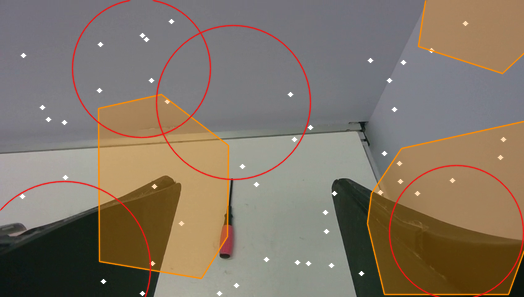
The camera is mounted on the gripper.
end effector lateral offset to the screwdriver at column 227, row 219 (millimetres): left: 56
